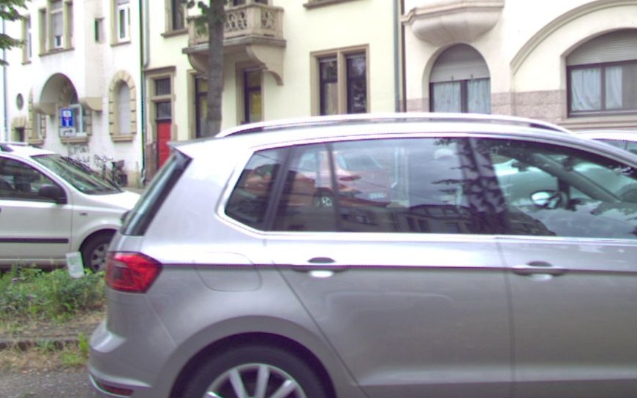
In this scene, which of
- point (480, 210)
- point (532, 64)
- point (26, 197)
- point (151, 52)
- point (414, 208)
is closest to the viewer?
point (480, 210)

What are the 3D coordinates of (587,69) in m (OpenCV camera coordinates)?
(5.87, -2.73, 15.34)

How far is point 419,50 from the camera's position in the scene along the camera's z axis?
1774 centimetres

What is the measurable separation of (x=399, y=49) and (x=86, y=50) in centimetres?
1528

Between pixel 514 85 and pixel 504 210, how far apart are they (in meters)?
13.7

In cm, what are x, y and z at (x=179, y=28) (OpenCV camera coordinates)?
(-492, -593, 2606)

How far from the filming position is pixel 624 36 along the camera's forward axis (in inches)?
574

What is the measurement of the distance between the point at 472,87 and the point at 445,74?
0.78 m

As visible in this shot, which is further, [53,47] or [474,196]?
[53,47]

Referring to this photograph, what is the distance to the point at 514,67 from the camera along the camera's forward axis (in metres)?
16.0

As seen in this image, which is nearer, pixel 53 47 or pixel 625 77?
pixel 625 77

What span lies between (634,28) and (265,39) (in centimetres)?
1043

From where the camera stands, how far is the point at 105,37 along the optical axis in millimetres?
28852

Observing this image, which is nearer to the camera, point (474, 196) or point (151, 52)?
point (474, 196)

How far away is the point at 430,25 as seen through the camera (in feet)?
55.3

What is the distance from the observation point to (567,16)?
15.0 meters

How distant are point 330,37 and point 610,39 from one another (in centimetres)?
803

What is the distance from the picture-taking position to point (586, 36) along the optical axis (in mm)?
14890

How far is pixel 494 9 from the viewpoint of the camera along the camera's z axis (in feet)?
52.6

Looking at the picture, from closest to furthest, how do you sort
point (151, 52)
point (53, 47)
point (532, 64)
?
point (532, 64)
point (151, 52)
point (53, 47)

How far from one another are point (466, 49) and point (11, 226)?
1197cm

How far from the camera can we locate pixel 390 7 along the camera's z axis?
18.6m

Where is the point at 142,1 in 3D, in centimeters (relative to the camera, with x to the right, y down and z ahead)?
(-645, -706, 2693)
